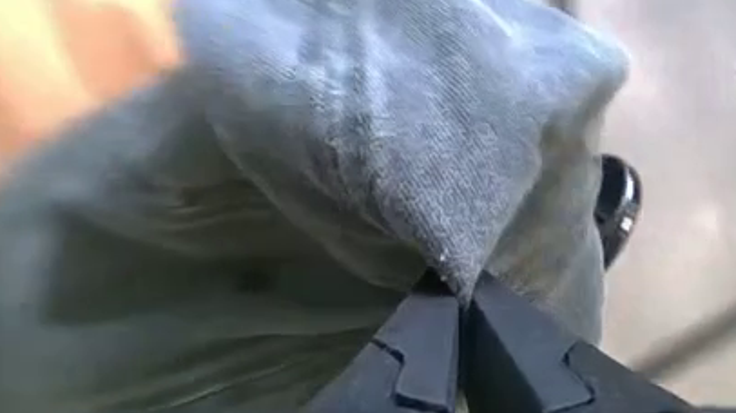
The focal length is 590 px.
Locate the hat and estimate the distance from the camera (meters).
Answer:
(307, 118), 0.110 meters

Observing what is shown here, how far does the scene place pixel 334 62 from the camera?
114 mm

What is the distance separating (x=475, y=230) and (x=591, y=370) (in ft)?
0.133

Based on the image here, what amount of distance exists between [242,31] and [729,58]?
1416 millimetres

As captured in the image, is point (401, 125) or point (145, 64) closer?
point (401, 125)

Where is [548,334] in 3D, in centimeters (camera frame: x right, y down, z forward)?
(2.4, 1.7, 7.5)

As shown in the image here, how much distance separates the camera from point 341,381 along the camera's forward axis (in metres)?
0.064

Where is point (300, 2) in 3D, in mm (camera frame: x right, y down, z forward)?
(-14, -43, 122)

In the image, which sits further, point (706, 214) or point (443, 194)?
point (706, 214)

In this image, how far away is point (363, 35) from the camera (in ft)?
0.381

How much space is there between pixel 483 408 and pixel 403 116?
2.07 inches

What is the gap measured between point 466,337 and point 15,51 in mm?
217

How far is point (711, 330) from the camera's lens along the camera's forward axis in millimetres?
1299

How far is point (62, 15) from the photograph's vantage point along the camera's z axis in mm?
226

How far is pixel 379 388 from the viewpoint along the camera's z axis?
62 millimetres

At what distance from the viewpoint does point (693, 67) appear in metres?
1.217

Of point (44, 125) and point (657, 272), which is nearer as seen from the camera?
point (44, 125)

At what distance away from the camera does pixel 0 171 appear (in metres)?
0.231
